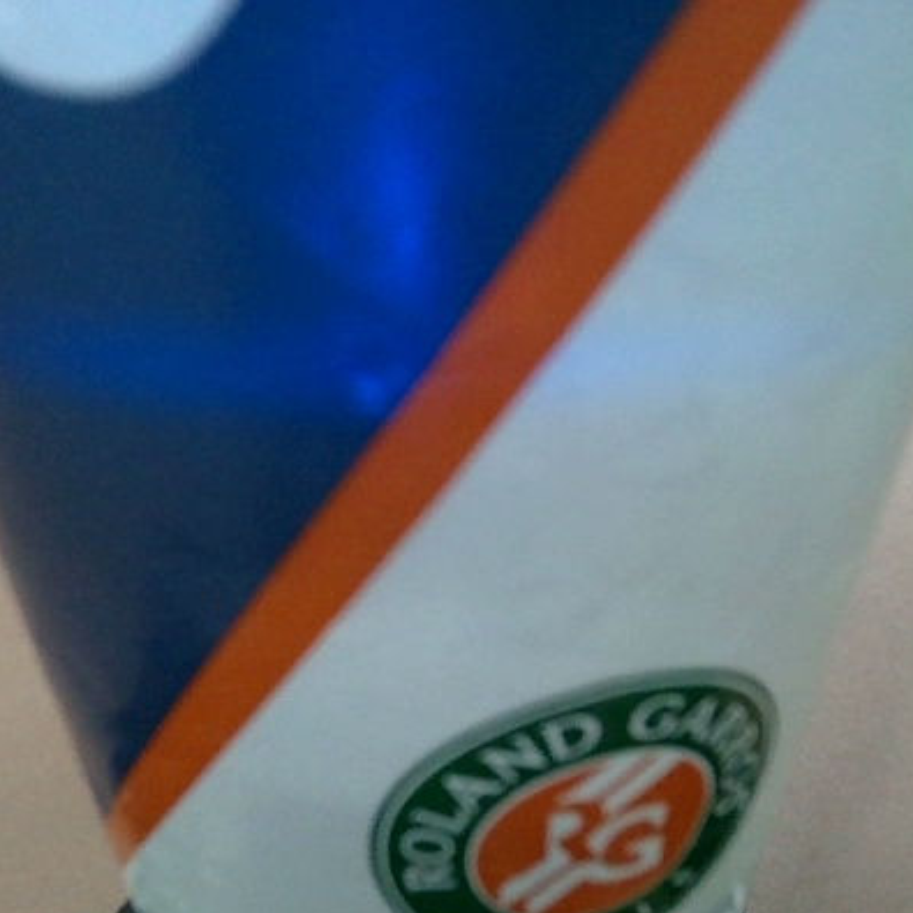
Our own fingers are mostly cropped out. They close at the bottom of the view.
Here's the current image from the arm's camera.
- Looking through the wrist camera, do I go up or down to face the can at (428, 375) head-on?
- Up
